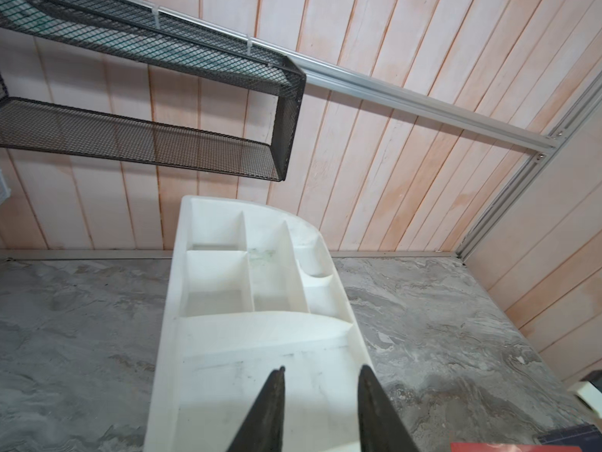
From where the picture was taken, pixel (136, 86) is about 15.7in away.
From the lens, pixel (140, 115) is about 16.6in away.
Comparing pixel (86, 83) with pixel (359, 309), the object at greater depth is pixel (359, 309).
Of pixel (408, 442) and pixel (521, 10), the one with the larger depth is pixel (521, 10).
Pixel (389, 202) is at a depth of 25.6in.
